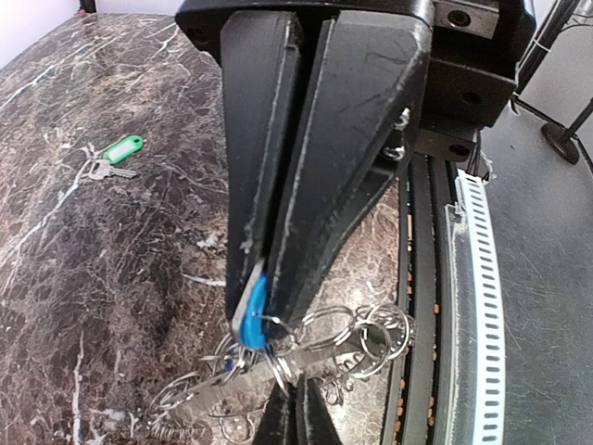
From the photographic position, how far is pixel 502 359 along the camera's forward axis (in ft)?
0.780

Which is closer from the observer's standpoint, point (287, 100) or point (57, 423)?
point (287, 100)

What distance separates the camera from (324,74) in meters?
0.060

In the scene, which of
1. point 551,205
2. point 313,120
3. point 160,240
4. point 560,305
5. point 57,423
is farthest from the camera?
point 551,205

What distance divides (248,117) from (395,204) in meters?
0.280

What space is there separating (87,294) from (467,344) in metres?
0.330

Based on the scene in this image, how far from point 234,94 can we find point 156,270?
20.9 cm

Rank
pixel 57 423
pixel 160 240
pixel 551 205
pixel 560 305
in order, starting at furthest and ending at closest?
pixel 551 205 → pixel 560 305 → pixel 160 240 → pixel 57 423

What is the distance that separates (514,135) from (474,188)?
23.8cm

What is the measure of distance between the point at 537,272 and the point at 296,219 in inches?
15.21

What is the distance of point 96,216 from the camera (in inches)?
10.13

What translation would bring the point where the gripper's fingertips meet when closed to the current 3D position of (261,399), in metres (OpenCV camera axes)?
(-0.022, 0.070, 0.110)

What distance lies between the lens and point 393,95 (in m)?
0.057

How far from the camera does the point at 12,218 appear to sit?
0.777 ft

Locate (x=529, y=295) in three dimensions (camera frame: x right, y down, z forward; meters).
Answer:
(0.272, 0.080, 0.282)

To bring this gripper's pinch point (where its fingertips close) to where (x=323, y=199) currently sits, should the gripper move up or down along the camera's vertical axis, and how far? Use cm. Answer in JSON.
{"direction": "up", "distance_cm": 5.9}

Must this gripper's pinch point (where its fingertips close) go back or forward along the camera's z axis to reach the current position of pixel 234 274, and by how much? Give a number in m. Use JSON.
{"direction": "back", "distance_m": 0.017}

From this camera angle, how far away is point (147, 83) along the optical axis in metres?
0.373

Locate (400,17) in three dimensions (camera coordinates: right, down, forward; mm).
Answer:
(23, -43, 54)

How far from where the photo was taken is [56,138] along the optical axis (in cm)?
30.0

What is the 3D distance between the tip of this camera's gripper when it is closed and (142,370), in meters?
0.160

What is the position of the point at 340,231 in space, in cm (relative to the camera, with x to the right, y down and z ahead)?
(1.5, 0.2, 9.2)

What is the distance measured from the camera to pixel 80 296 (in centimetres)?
21.6

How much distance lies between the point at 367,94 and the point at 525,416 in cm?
33.3

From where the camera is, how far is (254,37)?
0.211 ft

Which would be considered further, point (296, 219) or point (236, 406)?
point (236, 406)

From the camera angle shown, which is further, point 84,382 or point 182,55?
point 182,55
